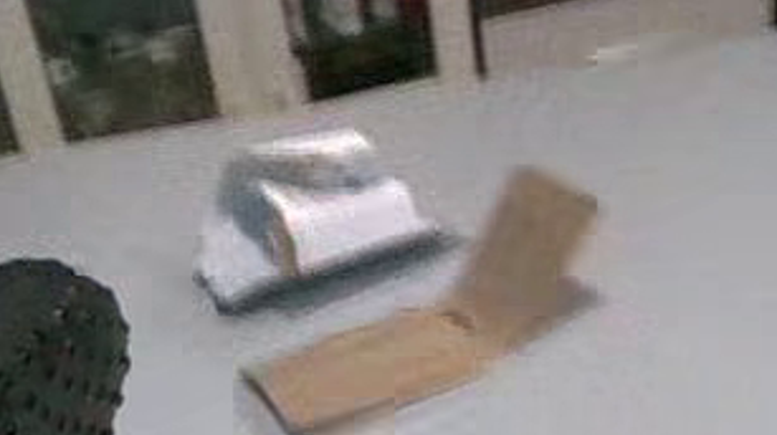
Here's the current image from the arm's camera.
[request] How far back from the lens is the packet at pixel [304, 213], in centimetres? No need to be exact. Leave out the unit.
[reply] 43
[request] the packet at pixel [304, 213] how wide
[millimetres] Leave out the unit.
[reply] 65
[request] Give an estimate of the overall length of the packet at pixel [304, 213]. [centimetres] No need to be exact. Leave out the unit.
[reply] 9
